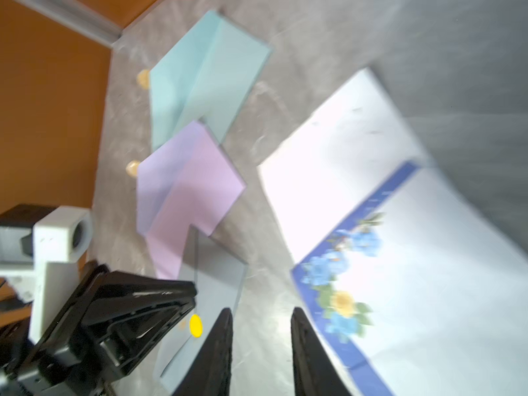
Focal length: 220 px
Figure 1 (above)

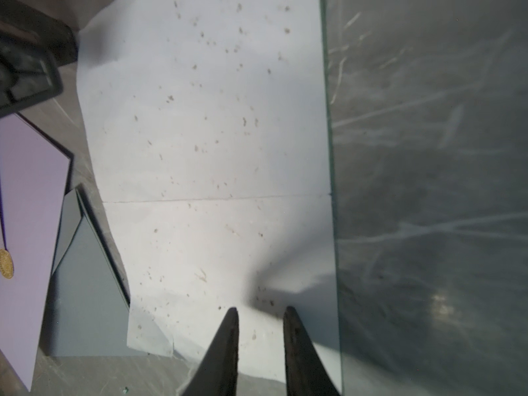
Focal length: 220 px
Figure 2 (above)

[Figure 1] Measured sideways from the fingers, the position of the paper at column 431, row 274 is 11.0 centimetres right.
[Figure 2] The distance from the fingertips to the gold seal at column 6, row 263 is 23.0 centimetres.
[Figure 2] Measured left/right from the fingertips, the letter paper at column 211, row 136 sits 2.2 centimetres left.
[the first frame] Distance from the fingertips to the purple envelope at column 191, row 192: 25.1 centimetres.
